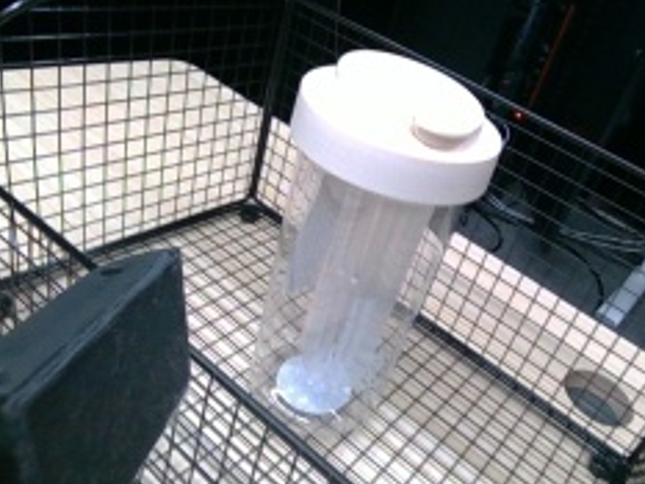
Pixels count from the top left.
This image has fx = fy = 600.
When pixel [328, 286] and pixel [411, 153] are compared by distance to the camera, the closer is pixel [411, 153].
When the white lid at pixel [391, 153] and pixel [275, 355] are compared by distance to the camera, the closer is the white lid at pixel [391, 153].
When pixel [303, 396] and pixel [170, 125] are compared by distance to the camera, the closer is pixel [303, 396].
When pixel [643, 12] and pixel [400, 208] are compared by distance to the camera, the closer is pixel [400, 208].
